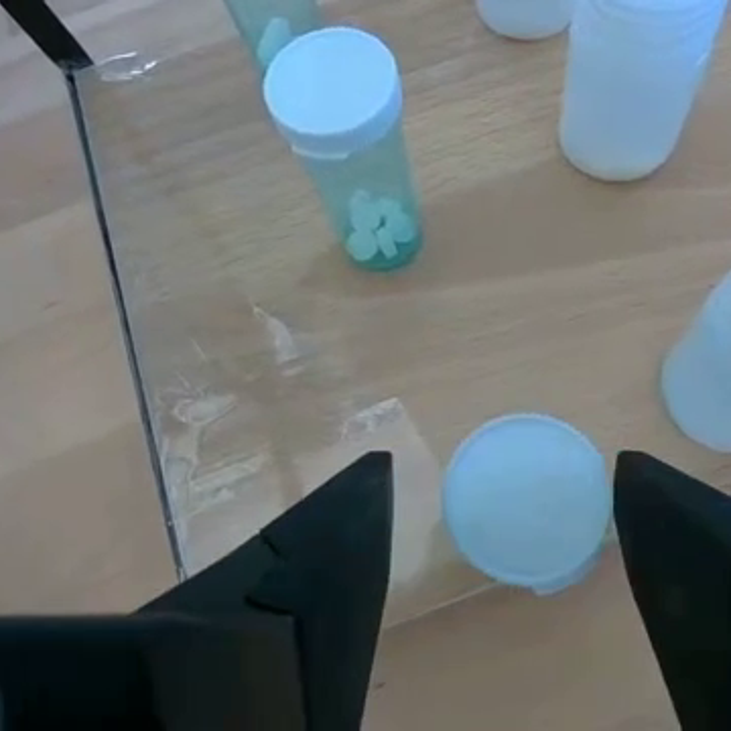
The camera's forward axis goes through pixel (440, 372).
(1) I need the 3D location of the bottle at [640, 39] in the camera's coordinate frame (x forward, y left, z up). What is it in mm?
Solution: (139, -42, 71)
